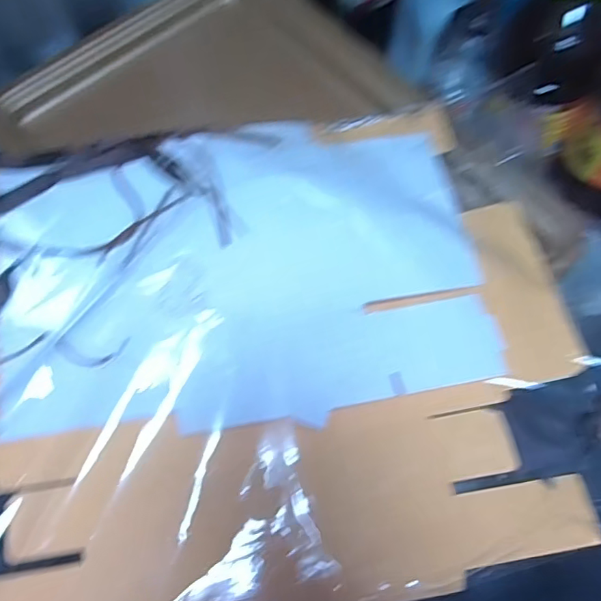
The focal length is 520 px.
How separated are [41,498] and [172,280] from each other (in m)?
0.19

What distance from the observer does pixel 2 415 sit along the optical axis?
13.67 inches

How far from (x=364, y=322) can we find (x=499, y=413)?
0.12 m

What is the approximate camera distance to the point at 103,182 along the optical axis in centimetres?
46.3

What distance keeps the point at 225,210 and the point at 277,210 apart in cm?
4.3

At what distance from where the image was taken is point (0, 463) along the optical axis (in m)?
0.31

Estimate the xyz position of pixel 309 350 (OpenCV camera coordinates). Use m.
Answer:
(0.006, 0.043, 0.395)

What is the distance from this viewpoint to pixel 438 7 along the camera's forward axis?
3.738 ft

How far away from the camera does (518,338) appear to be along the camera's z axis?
1.315ft

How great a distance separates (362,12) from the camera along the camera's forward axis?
3.691 feet

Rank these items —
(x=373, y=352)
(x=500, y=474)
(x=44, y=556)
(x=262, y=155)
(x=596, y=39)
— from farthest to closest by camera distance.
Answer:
(x=596, y=39), (x=262, y=155), (x=373, y=352), (x=500, y=474), (x=44, y=556)

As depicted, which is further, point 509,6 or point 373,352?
point 509,6

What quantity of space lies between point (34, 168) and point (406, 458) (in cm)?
40.2

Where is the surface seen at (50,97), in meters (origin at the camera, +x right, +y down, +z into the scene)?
(-0.251, -0.192, 0.550)

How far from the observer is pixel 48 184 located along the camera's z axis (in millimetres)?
464

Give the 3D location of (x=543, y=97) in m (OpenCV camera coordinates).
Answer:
(0.436, -0.343, 1.087)

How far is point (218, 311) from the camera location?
0.40 m

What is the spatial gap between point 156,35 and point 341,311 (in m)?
0.39

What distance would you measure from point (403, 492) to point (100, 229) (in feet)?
1.04

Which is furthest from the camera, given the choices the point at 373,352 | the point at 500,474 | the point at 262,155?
the point at 262,155

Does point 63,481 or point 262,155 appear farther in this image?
point 262,155

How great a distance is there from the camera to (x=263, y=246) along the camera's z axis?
43.9 centimetres

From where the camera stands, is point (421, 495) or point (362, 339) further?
point (362, 339)
